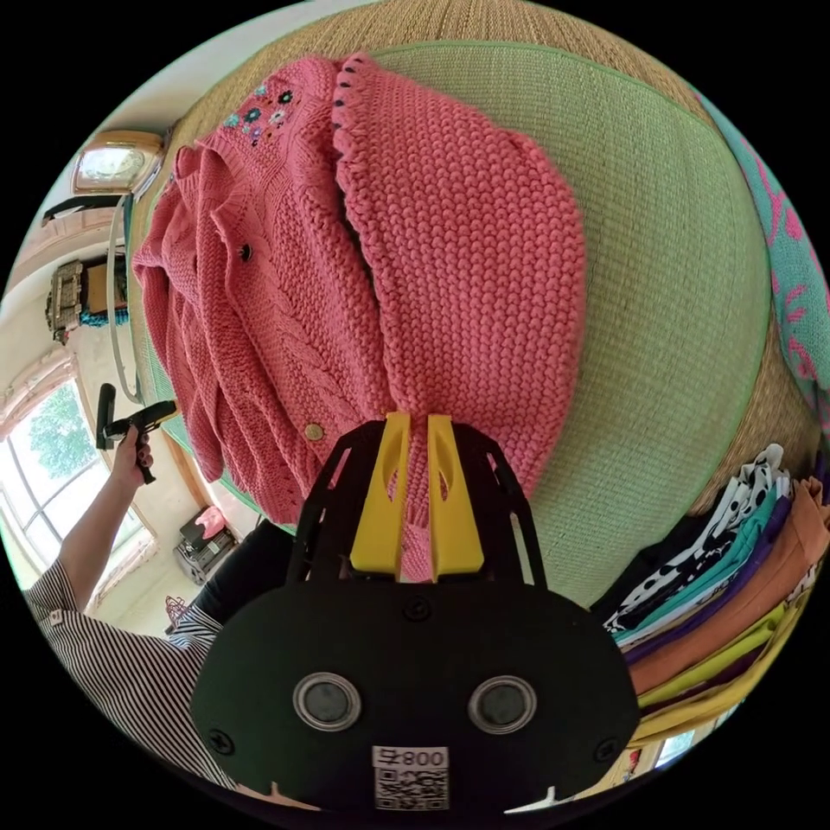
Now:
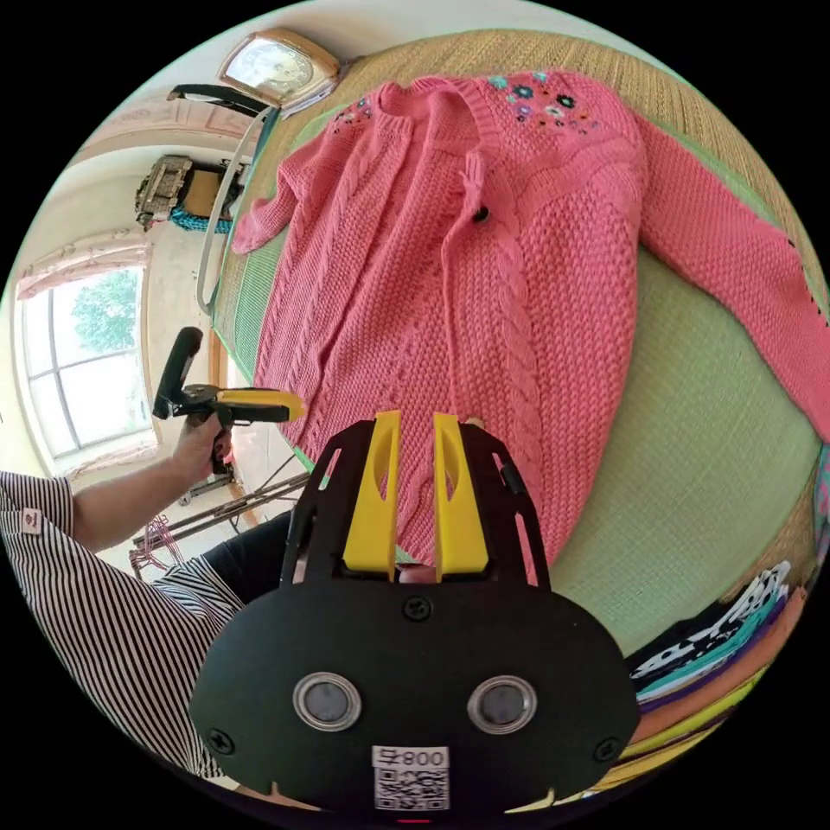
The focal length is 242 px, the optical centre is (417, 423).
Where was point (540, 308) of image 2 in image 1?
[305, 308]
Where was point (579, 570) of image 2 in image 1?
hidden
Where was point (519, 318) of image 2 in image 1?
[292, 327]
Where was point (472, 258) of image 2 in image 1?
[254, 293]
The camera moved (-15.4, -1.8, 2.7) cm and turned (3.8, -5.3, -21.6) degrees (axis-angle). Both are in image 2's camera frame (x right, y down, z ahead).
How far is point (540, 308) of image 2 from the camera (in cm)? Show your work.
In image 1: (305, 308)
Lens distortion: too large to triangulate
Depth ≈ 18.8 cm
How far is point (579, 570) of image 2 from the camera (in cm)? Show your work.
In image 1: hidden, so can't triangulate
Depth ≈ 21.7 cm
